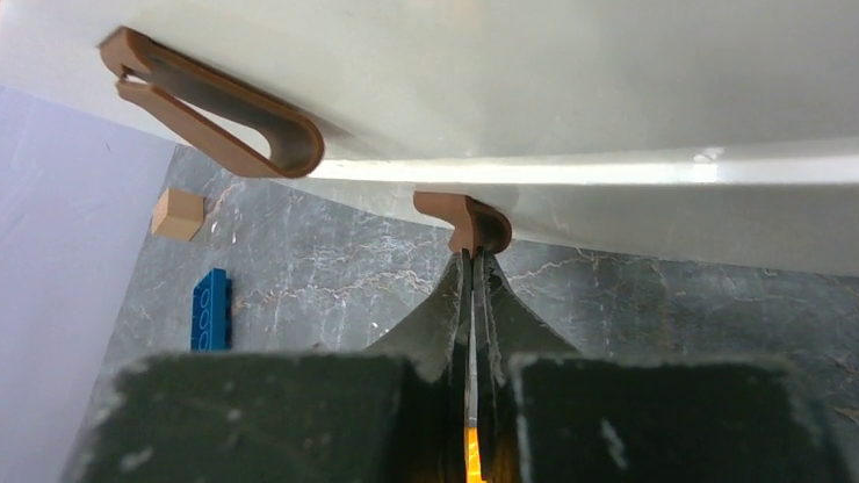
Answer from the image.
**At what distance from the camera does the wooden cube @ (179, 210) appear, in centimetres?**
The wooden cube @ (179, 210) sits about 41.2 centimetres away.

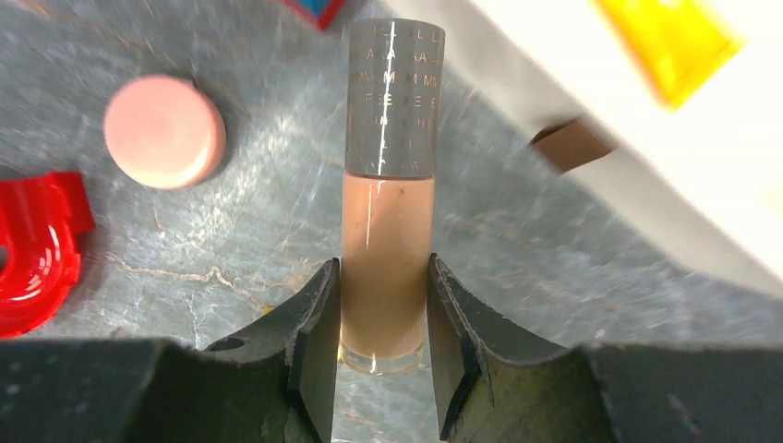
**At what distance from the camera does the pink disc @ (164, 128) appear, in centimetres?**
The pink disc @ (164, 128) sits about 19.5 centimetres away.

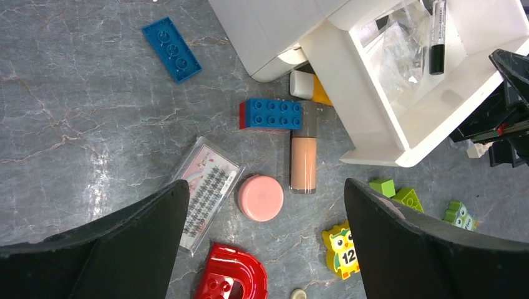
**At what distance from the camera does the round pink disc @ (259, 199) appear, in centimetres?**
The round pink disc @ (259, 199) sits about 31.8 centimetres away.

